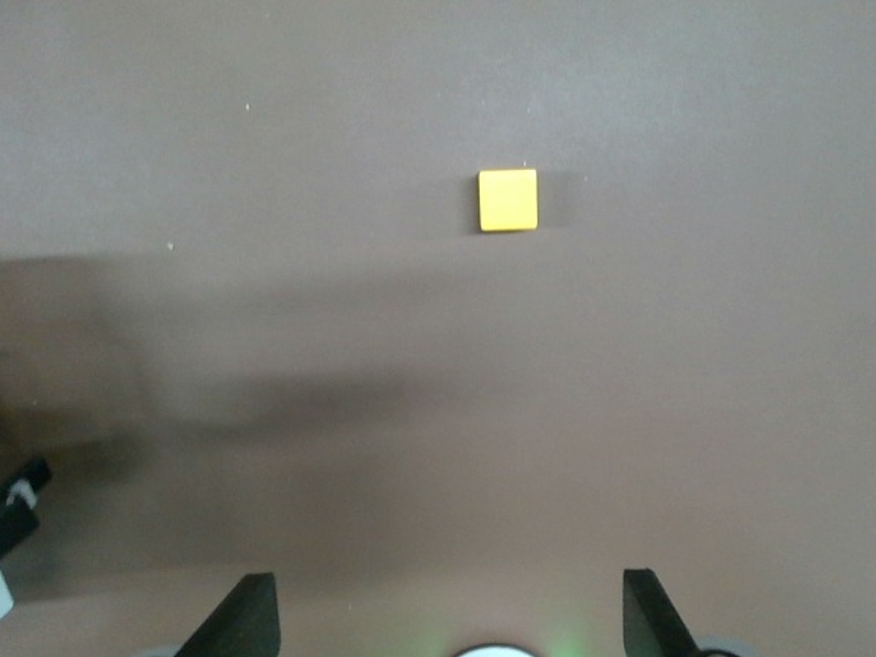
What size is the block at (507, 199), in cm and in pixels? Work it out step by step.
True size ≈ 5.2 cm
Edge pixels: (507, 170), (507, 229)
Size in the image = 229 - 170 = 59 px
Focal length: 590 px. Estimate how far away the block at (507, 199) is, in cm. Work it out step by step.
Distance = focal length · true size / size in the image = 590 · 5.2 / 59 = 52.0 cm
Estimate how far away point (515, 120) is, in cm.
53.2
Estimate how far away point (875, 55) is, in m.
0.52
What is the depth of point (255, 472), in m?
0.64
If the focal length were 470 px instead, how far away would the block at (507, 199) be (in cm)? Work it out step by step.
Distance = focal length · true size / size in the image = 470 · 5.2 / 59 = 41.4 cm
